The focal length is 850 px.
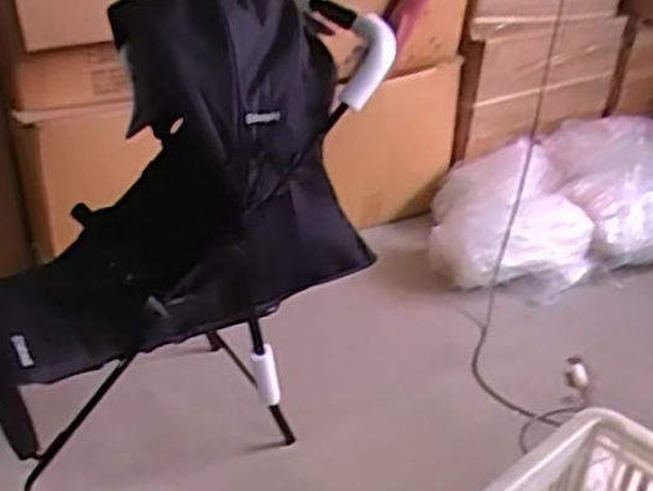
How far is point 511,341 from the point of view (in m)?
1.662

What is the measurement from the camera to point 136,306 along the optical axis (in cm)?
114.3

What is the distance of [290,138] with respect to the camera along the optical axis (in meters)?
1.120

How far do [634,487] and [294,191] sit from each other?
0.631 meters

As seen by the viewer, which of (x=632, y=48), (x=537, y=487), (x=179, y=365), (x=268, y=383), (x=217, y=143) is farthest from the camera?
(x=632, y=48)

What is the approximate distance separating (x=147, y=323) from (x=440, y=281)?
28.16 inches

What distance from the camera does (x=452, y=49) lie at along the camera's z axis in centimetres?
169.6

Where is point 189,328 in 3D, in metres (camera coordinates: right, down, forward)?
(-0.198, 0.120, 1.211)

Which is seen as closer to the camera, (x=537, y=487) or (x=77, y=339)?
(x=537, y=487)

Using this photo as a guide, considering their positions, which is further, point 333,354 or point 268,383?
point 333,354

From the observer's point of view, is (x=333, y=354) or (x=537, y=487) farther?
(x=333, y=354)

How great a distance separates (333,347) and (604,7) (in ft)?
3.182

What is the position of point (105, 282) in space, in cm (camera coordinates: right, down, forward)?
(-31.3, 5.2, 118.7)

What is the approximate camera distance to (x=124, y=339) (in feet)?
3.752

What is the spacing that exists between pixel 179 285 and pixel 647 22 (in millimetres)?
1440

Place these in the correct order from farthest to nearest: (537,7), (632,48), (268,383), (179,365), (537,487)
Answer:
(632,48), (537,7), (179,365), (268,383), (537,487)

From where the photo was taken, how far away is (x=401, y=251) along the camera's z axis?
1.686 m

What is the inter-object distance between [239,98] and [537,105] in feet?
2.854

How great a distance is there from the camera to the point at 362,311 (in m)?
1.576

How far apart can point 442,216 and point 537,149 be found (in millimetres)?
265

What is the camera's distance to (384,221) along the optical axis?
5.838ft

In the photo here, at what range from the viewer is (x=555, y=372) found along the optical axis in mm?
1642

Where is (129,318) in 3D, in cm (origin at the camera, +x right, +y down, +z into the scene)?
(-26.9, 10.0, 114.2)
